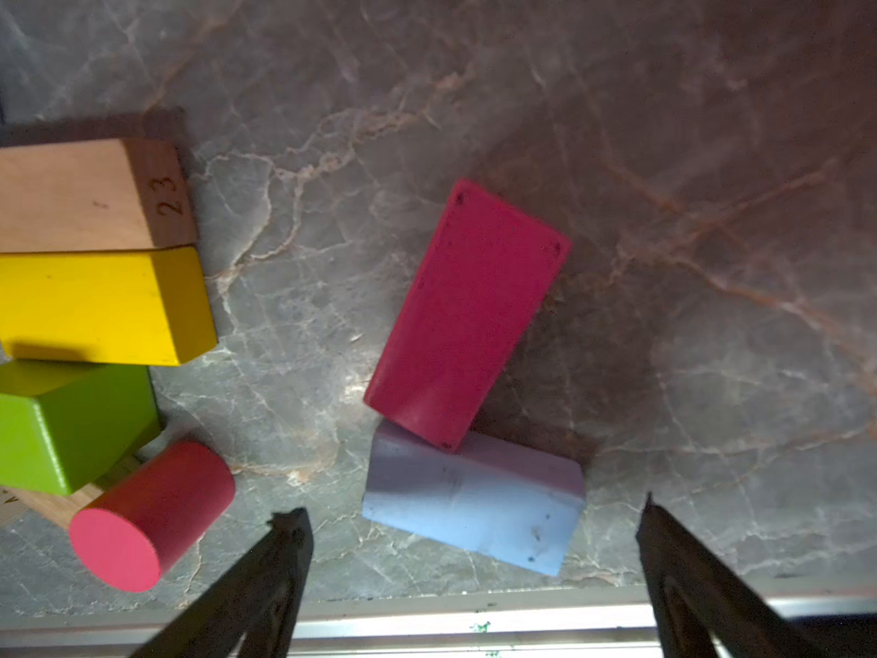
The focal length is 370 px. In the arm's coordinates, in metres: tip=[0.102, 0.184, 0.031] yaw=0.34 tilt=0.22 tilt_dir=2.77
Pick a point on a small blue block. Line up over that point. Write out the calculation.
Small blue block: at (494, 499)
Going straight down, the gripper lands at: (479, 503)
Gap right in the image ≈ 0.005 m
Gap up in the image ≈ 0.001 m
Image right, in the arm's axes = (cos(yaw), sin(yaw)) = (cos(0.34), sin(0.34)) = (0.943, 0.333)
Image up, in the arm's axes = (-sin(yaw), cos(yaw)) = (-0.333, 0.943)
Move = gap right × image right + gap up × image up = 0.005 × (0.943, 0.333) + 0.001 × (-0.333, 0.943) = (0.004, 0.003) m
Goal = tip + move = (0.102, 0.184) + (0.004, 0.003) = (0.106, 0.187) m
Distance to move = √(0.004² + 0.003²) = 0.005 m
Lined up to begin with (within 0.02 m)? 0.005 < 0.02, so yes
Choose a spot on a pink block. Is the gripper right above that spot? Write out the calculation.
Pink block: at (494, 259)
Going straight down, the gripper lands at: (479, 503)
Gap right in the image ≈ 0.004 m
Gap up in the image ≈ 0.064 m
Image right, in the arm's axes = (cos(yaw), sin(yaw)) = (cos(0.34), sin(0.34)) = (0.943, 0.333)
Image up, in the arm's axes = (-sin(yaw), cos(yaw)) = (-0.333, 0.943)
Move = gap right × image right + gap up × image up = 0.004 × (0.943, 0.333) + 0.064 × (-0.333, 0.943) = (-0.018, 0.062) m
Goal = tip + move = (0.102, 0.184) + (-0.018, 0.062) = (0.084, 0.246) m
Distance to move = √((-0.018)² + 0.062²) = 0.065 m
Lined up (within 0.02 m)? 0.065 ≥ 0.02, so no
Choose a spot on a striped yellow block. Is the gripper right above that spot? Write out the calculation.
Striped yellow block: at (100, 307)
Going straight down, the gripper lands at: (479, 503)
Gap right in the image ≈ -0.103 m
Gap up in the image ≈ 0.049 m
Image right, in the arm's axes = (cos(yaw), sin(yaw)) = (cos(0.34), sin(0.34)) = (0.943, 0.333)
Image up, in the arm's axes = (-sin(yaw), cos(yaw)) = (-0.333, 0.943)
Move = gap right × image right + gap up × image up = -0.103 × (0.943, 0.333) + 0.049 × (-0.333, 0.943) = (-0.113, 0.012) m
Goal = tip + move = (0.102, 0.184) + (-0.113, 0.012) = (-0.011, 0.196) m
Distance to move = √((-0.113)² + 0.012²) = 0.114 m
Lined up (within 0.02 m)? 0.114 ≥ 0.02, so no
